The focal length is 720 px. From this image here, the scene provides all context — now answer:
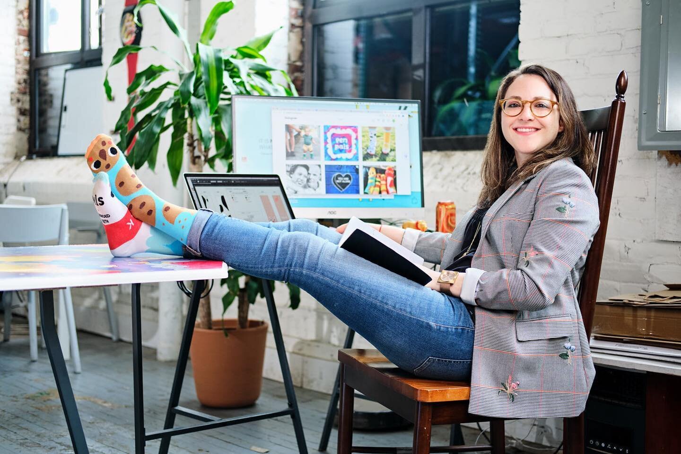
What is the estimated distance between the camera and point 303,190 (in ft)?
7.69

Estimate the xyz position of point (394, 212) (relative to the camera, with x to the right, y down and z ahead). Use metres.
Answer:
(0.18, -0.05, 2.41)

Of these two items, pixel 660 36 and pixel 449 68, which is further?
pixel 449 68

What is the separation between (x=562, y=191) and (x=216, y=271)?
0.72 metres

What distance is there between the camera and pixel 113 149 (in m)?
1.61

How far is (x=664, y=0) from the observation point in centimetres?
207

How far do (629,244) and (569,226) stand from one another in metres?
0.90

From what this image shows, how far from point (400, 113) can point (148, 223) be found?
1.11m

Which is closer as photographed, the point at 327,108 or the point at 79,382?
the point at 327,108

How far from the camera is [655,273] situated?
2.19m

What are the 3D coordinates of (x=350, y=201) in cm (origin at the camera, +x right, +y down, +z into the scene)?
(3, -8, 238)

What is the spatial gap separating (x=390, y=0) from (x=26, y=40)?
3438mm

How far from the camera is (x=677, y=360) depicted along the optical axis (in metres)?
1.67

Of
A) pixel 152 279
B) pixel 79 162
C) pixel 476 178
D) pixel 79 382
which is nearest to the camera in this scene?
pixel 152 279

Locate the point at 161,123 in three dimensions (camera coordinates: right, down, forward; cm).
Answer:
(-67, -39, 271)

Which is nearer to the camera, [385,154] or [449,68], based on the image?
[385,154]

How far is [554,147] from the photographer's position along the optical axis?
1.66 m

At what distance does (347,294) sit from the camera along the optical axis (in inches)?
58.2

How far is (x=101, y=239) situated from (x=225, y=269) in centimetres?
308

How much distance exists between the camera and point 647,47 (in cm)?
212

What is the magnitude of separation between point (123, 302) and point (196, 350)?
5.08ft

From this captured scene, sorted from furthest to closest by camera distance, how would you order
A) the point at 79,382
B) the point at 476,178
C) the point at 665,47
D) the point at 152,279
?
the point at 79,382, the point at 476,178, the point at 665,47, the point at 152,279

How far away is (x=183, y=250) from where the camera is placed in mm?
1603
